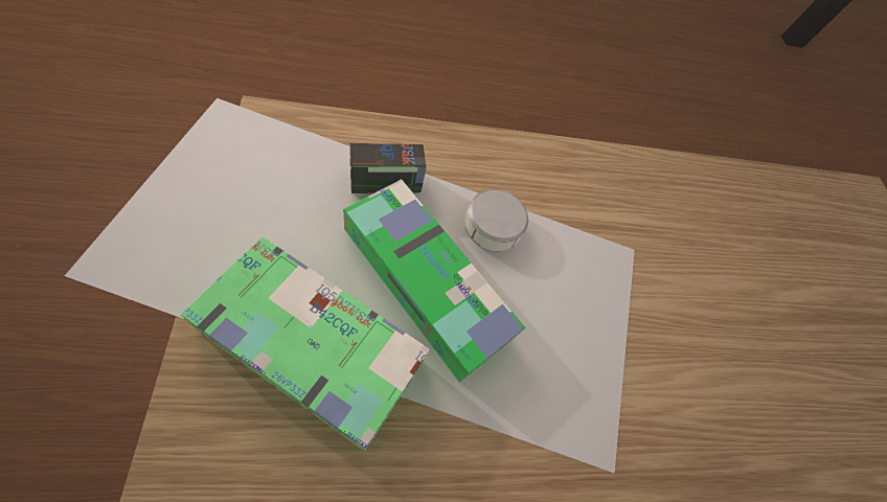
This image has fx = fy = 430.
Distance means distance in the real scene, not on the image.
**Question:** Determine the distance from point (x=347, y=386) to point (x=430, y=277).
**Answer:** roughly 15 cm

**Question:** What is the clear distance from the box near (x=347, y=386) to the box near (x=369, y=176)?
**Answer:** roughly 14 cm

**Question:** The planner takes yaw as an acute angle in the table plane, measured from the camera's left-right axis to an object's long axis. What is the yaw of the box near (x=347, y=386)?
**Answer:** roughly 32°

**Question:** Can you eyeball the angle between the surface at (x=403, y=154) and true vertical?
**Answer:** roughly 90°

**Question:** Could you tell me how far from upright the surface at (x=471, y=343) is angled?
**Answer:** roughly 90°

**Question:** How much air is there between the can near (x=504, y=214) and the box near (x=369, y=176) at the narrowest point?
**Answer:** roughly 7 cm

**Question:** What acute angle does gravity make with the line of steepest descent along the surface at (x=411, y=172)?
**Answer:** roughly 2°

